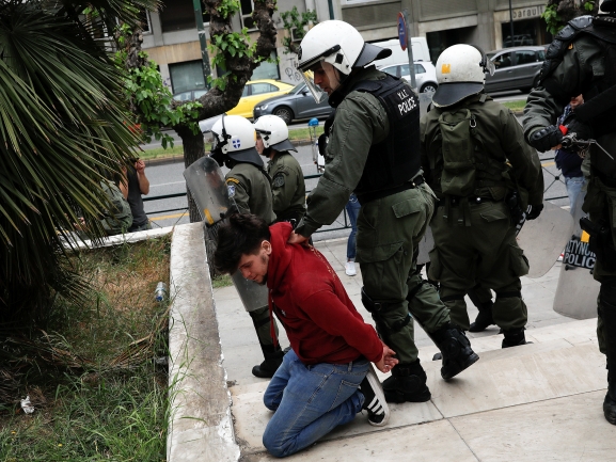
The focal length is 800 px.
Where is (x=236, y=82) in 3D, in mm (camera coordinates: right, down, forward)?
(-721, -1495, 8114)

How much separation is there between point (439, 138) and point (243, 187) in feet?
4.78

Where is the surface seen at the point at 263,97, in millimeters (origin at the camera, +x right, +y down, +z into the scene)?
(-1325, -3945, 23805)

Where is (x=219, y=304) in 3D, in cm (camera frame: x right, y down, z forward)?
(-85, 71, 775)

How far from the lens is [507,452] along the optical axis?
3.15 meters

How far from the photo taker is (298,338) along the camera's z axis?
3453mm

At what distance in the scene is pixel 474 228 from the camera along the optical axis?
4951 millimetres

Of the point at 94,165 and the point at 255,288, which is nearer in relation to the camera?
the point at 94,165

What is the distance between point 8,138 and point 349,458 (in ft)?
6.57

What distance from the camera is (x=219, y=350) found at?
401 centimetres

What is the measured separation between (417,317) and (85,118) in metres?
1.86

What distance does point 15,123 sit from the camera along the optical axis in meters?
3.35

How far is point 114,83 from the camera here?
4.15 metres

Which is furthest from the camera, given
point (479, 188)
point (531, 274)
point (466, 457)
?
point (531, 274)

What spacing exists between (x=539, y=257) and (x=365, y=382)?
2785mm

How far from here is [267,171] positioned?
6.35m

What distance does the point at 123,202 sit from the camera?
7.31m

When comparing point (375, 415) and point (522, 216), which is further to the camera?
point (522, 216)

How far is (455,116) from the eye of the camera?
15.8 ft

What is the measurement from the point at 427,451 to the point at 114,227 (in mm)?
4375

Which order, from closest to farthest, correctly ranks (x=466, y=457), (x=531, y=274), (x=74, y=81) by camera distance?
(x=466, y=457)
(x=74, y=81)
(x=531, y=274)

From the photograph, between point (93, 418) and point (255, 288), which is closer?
point (93, 418)

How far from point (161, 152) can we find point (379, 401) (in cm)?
1632
